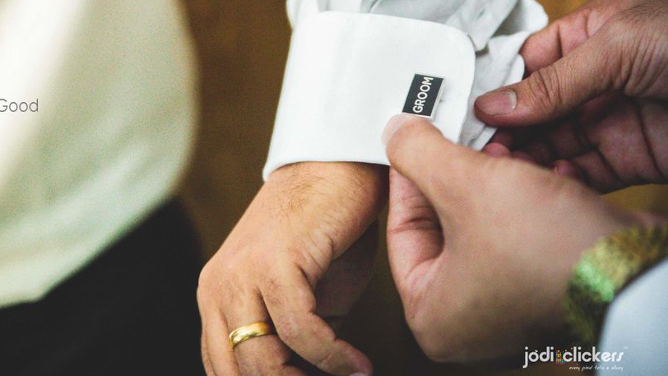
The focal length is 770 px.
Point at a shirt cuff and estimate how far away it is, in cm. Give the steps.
Position in the image: (367, 85)
Edges: (275, 120), (474, 48)
Size in the image = √((474 − 275)² + (120 − 48)²) = 212 px
Physical size ≈ 10.5 cm
Distance = focal length × physical size ÷ size in the image = 770 × 10.5 ÷ 212 = 38.1 cm
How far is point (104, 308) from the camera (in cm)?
42.3
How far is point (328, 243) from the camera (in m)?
0.362
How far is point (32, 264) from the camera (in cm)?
40.5
